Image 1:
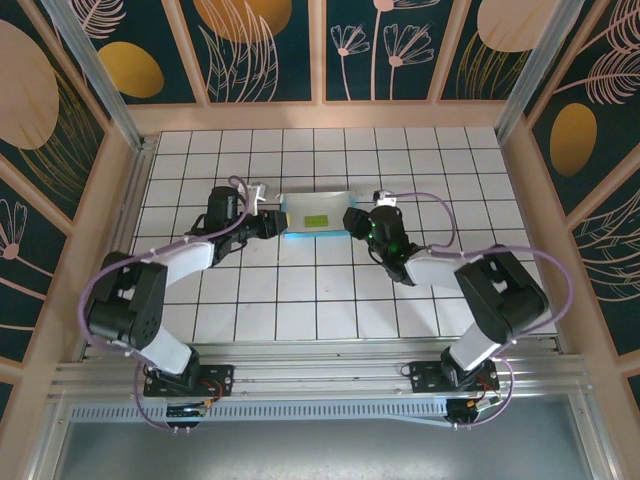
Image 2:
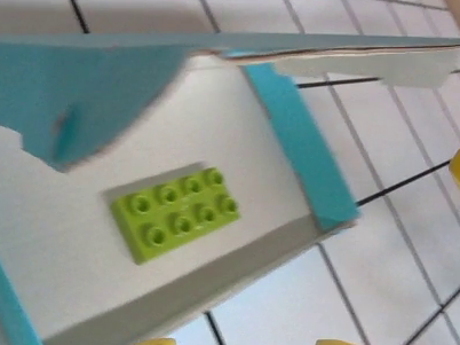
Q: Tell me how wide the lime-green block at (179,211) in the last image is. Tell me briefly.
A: 32mm
